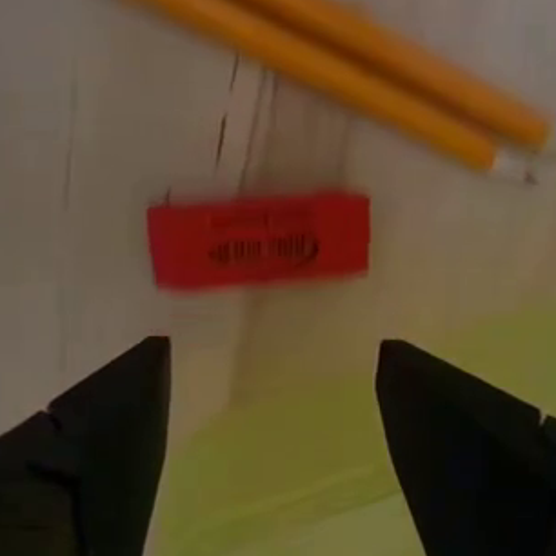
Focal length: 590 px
The red eraser near (262, 238) has a width of twenty-two millimetres.
In real life, the red eraser near (262, 238) is about fifty-three millimetres long.
The real-world distance between the orange pencil near (327, 53) and the red eraser near (262, 238) is approximately forty-four millimetres.
